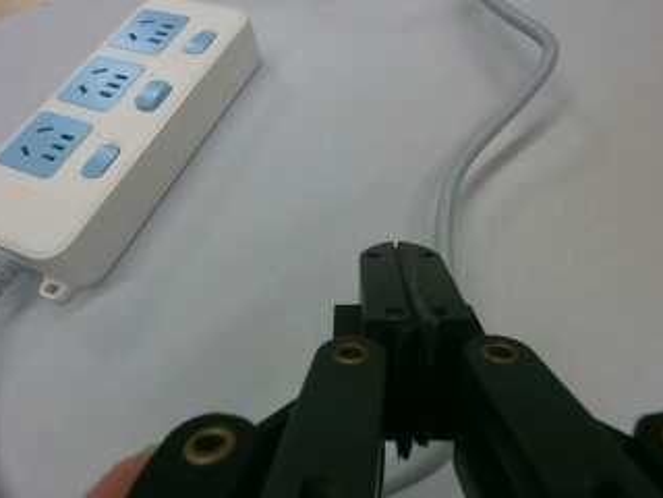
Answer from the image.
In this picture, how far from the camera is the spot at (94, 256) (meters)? approximately 0.198 m
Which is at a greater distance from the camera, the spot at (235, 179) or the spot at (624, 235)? the spot at (235, 179)
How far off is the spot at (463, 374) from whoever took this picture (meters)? approximately 0.071 m
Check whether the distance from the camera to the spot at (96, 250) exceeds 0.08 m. yes
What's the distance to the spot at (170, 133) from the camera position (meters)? approximately 0.218 m
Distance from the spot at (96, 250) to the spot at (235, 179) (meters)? approximately 0.070 m
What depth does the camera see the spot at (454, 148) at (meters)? approximately 0.219 m
